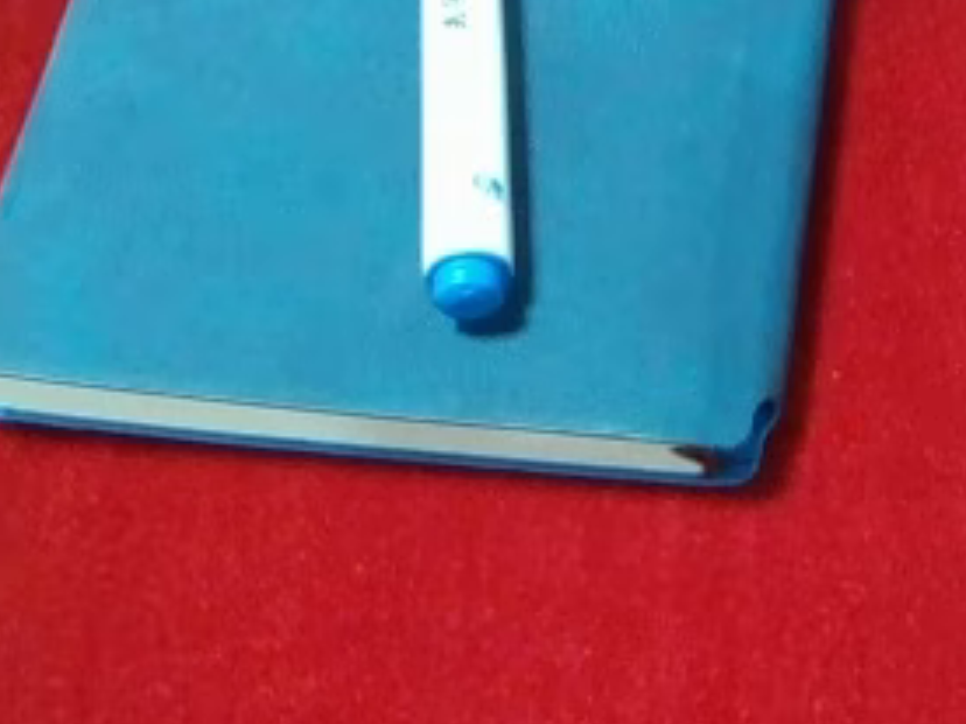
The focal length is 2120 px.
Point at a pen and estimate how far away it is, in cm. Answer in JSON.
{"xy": [460, 26], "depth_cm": 40.5}
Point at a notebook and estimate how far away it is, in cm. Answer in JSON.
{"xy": [642, 26], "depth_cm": 42.1}
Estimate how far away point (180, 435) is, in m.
0.386
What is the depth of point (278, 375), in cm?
37.9
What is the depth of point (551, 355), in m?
0.380
